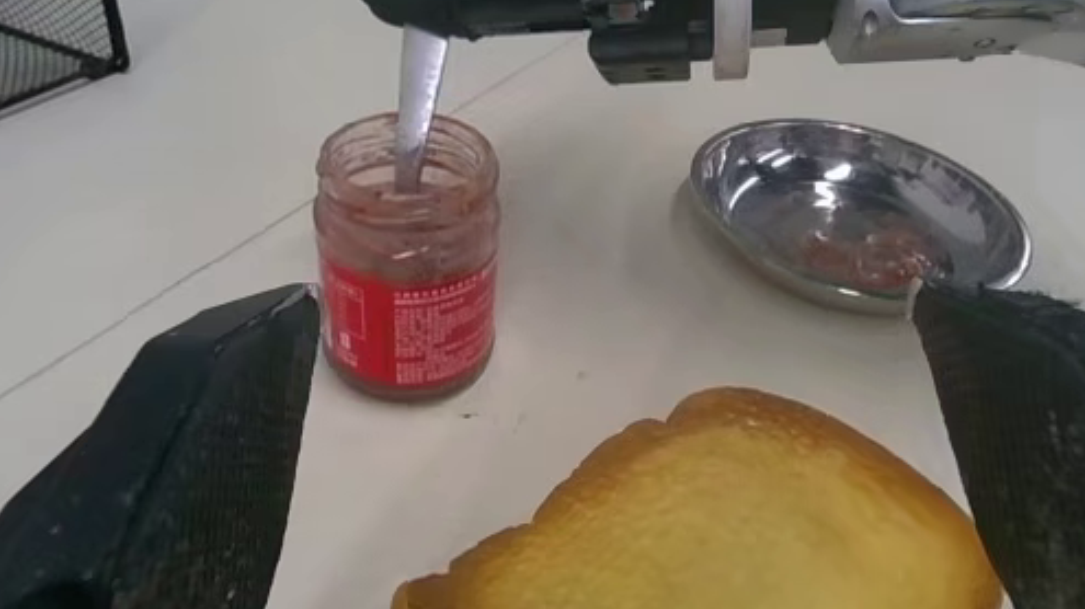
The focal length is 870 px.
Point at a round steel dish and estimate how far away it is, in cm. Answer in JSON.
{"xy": [862, 207], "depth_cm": 38.5}
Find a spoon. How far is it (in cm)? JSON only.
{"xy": [417, 108], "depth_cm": 26.4}
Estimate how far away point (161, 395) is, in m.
0.069
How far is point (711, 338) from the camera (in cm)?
31.4
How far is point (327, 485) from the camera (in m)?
0.249
